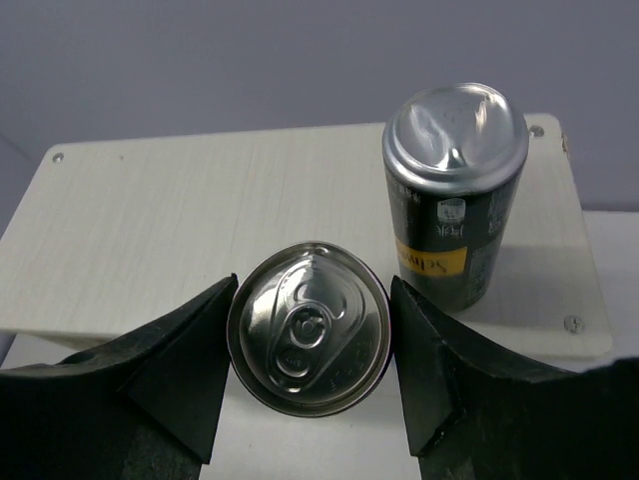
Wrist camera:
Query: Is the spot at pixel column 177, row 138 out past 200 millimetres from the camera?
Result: Yes.
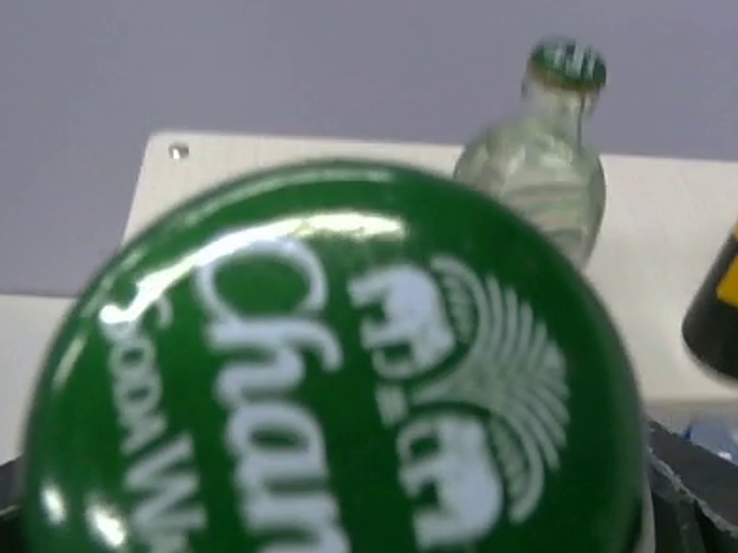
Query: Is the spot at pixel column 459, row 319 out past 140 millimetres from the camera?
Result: No.
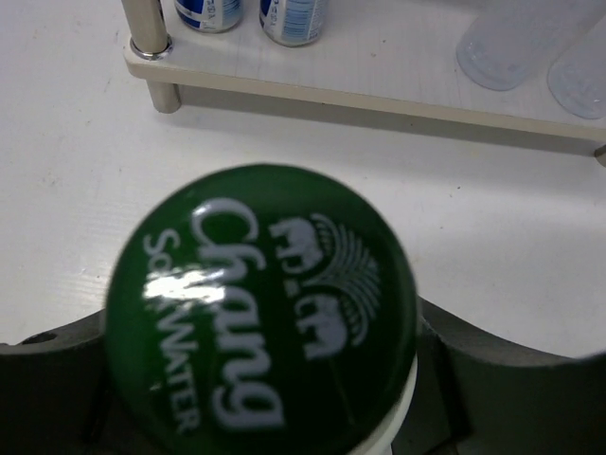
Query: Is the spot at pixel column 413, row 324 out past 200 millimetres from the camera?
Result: No.
